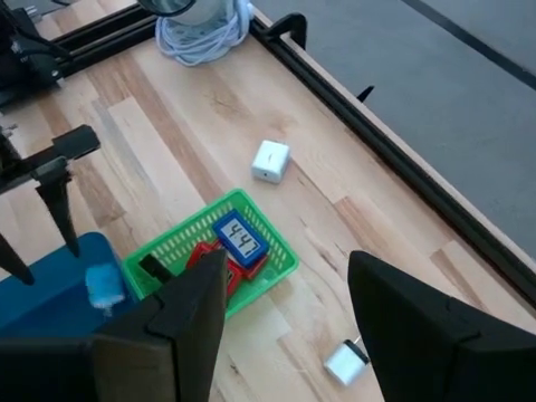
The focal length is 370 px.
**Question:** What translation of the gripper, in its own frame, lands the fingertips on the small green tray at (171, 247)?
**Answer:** left 4.1 in, then down 5.2 in, then forward 10.5 in

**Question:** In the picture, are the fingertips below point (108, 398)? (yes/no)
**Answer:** no

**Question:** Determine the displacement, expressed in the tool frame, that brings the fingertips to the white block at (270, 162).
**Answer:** right 0.3 in, then down 2.3 in, then forward 13.9 in

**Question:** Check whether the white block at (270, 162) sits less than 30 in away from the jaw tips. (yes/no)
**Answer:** yes

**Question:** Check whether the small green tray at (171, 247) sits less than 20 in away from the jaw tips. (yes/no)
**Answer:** yes

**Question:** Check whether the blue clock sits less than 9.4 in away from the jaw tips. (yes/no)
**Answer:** no

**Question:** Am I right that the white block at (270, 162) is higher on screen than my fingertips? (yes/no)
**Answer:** yes

